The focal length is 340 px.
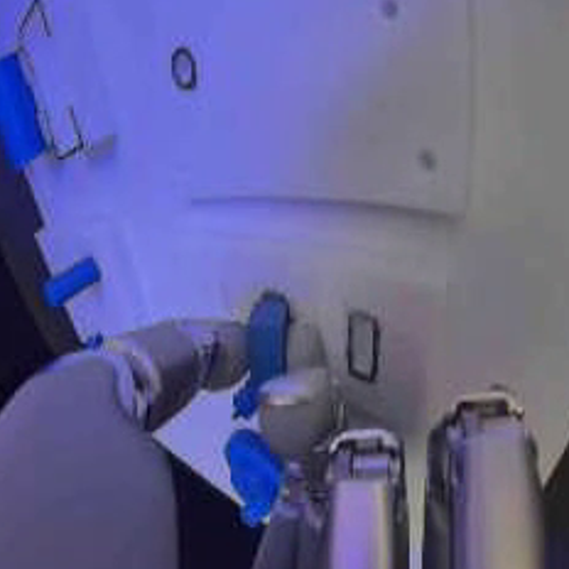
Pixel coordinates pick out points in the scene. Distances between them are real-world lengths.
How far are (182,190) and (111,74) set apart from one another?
0.062 meters

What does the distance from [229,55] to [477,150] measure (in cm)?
7.3

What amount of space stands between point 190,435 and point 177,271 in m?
0.146

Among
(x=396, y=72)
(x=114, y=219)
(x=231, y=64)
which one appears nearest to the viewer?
(x=396, y=72)

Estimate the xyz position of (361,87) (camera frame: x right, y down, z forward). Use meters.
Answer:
(0.020, -0.041, 0.084)

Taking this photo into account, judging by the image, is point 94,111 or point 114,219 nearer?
point 94,111

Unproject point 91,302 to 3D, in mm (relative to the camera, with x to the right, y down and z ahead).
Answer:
(-153, 5, 244)

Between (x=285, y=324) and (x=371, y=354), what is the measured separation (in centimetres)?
3.3

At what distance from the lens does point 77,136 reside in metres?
0.143

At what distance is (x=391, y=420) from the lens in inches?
4.76

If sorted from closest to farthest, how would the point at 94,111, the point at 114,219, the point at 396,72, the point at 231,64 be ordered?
the point at 396,72
the point at 231,64
the point at 94,111
the point at 114,219

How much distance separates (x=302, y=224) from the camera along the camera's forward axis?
0.116 metres

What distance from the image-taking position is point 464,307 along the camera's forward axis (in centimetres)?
9.2

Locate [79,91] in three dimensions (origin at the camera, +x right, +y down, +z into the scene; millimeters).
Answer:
(-93, -82, 140)

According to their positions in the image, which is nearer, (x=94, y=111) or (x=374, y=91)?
(x=374, y=91)

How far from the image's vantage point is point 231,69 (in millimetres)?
102

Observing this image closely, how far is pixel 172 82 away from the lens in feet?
0.386

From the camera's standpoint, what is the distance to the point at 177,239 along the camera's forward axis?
0.160 meters

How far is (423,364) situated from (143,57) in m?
0.138

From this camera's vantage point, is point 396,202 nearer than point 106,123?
Yes

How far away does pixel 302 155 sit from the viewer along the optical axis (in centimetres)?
10.1

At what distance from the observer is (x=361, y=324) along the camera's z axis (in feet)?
0.375

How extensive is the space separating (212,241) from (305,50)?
0.078m
